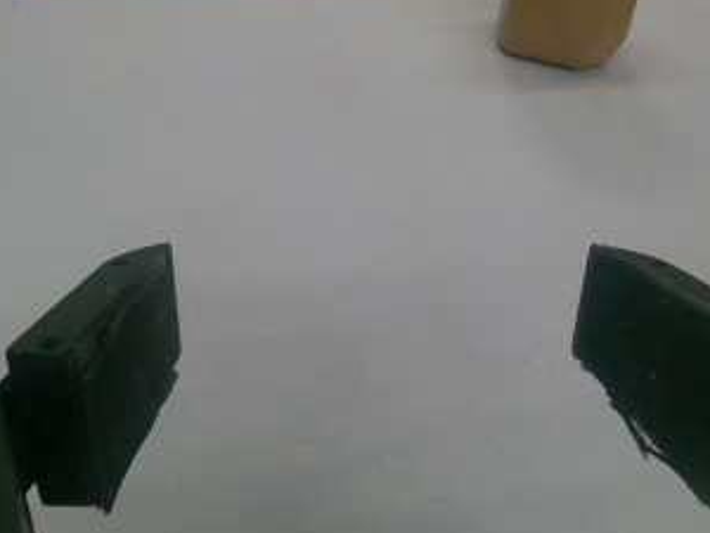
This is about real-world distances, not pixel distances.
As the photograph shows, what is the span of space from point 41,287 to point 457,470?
0.472 ft

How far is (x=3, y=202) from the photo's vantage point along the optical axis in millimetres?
193

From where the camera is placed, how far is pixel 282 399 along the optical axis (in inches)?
5.82

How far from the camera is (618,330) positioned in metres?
0.091

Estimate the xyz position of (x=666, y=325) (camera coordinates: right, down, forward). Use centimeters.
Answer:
(4.8, 0.9, 8.1)

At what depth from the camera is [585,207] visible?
221mm

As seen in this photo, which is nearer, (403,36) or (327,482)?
(327,482)

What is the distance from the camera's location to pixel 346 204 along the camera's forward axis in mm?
209

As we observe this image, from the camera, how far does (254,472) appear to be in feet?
0.434

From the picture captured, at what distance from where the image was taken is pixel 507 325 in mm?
174

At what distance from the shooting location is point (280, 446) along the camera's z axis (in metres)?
0.138

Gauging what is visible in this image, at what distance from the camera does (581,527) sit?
132 millimetres

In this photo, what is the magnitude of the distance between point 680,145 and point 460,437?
0.204 metres

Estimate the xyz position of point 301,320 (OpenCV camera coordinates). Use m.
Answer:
(-0.018, 0.018, 0.168)

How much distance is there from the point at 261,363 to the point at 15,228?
112mm

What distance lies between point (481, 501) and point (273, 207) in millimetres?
128

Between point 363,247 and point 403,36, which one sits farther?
point 403,36

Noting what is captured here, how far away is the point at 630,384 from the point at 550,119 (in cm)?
20.9

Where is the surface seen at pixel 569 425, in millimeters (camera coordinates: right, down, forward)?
(61, 46, 151)

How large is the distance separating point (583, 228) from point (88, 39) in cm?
28.6

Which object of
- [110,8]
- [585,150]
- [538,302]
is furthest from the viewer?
[110,8]

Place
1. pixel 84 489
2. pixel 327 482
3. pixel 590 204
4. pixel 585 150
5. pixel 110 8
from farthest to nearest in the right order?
1. pixel 110 8
2. pixel 585 150
3. pixel 590 204
4. pixel 327 482
5. pixel 84 489

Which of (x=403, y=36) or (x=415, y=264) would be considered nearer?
(x=415, y=264)
